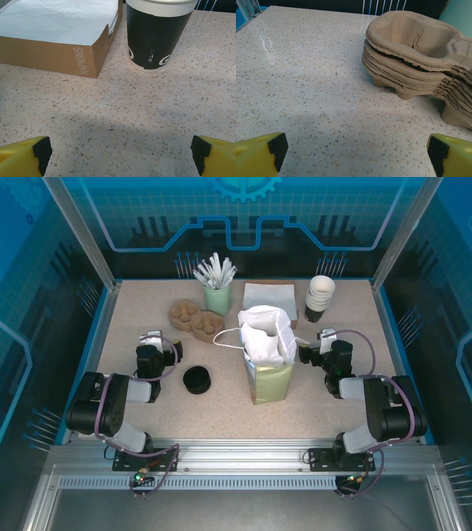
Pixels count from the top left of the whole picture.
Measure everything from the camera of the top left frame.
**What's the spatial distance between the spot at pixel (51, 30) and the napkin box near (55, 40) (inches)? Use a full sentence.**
Measured in 3D, the distance from the spot at pixel (51, 30) to the napkin box near (55, 40) is 1.3in.

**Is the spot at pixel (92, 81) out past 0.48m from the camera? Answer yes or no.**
No

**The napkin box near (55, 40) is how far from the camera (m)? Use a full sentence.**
From the viewpoint of this photo, the napkin box near (55, 40) is 0.195m away.

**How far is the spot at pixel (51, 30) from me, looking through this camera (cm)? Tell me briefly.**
The depth of the spot at pixel (51, 30) is 21.5cm.

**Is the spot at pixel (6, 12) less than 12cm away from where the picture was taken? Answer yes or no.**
No

